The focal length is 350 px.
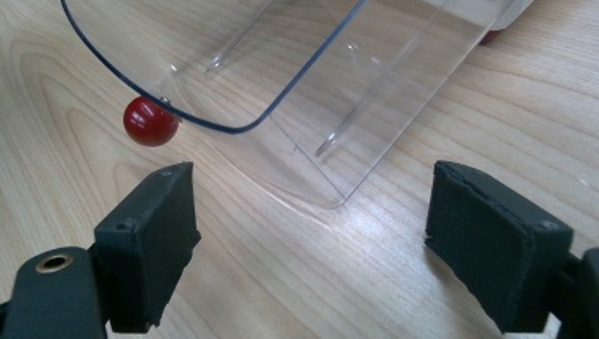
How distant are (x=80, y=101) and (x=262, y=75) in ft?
0.339

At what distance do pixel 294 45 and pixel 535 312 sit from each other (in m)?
0.139

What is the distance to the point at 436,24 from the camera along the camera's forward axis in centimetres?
15.2

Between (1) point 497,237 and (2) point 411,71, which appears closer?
(1) point 497,237

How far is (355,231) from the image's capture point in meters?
0.111

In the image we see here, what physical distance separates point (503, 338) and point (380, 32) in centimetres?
12.5

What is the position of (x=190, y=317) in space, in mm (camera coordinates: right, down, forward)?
(-34, 46, 108)

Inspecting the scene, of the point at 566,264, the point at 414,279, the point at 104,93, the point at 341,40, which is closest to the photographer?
the point at 566,264

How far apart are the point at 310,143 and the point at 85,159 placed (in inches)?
4.17

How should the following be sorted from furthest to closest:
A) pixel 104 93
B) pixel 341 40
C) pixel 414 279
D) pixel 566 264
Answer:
pixel 104 93
pixel 341 40
pixel 414 279
pixel 566 264

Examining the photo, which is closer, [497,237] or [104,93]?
[497,237]

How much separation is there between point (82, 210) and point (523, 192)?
161mm

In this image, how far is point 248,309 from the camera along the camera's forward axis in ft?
0.346

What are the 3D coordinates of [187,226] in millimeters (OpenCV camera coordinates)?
(-28, 14, 87)

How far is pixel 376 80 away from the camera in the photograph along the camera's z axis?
0.467ft

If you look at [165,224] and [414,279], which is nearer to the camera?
[165,224]

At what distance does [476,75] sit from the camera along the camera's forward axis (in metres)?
0.133

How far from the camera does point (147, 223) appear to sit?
0.209 ft

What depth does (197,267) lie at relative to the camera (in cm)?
11.6

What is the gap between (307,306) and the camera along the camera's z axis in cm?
10.2

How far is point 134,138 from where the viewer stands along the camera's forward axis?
10.9 cm

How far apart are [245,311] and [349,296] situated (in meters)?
0.032

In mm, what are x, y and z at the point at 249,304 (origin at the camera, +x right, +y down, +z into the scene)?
(-15, 41, 106)
